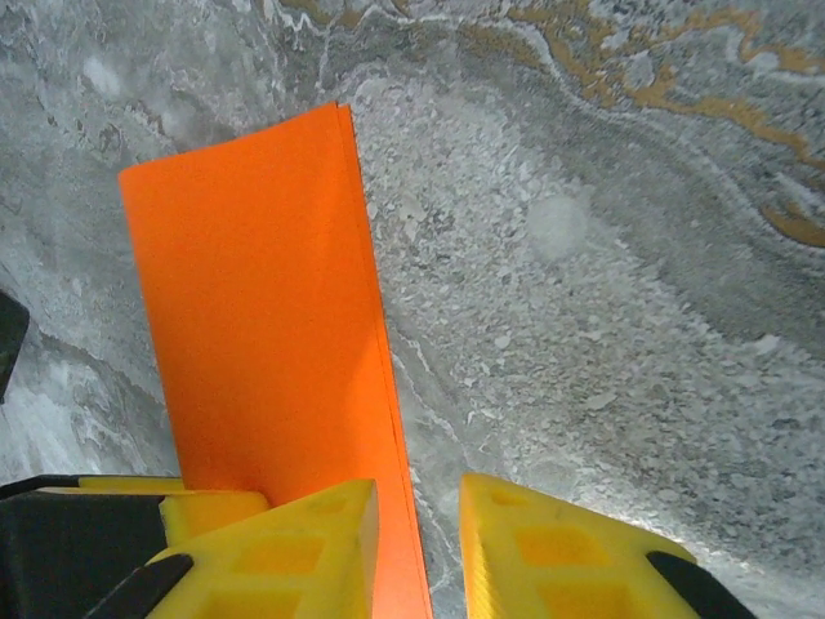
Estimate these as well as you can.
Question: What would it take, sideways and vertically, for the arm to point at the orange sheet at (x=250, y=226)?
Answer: left: 49 millimeters and up: 31 millimeters

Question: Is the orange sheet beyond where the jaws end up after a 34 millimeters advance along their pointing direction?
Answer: yes

